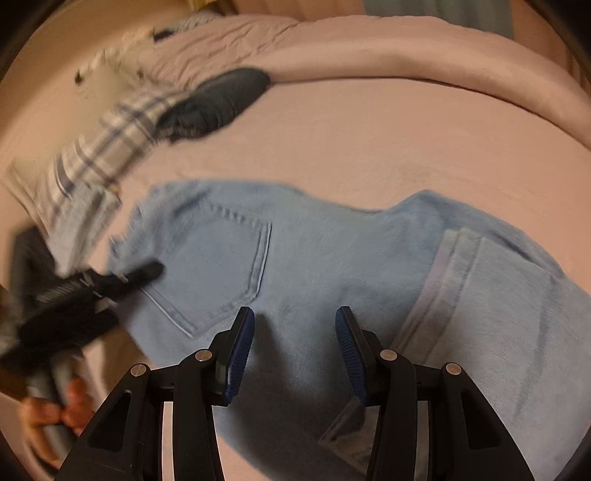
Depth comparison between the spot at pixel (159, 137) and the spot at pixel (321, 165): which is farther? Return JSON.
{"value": "spot at pixel (159, 137)"}

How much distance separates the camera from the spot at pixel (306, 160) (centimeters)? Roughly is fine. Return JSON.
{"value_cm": 22}

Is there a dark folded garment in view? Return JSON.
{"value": true}

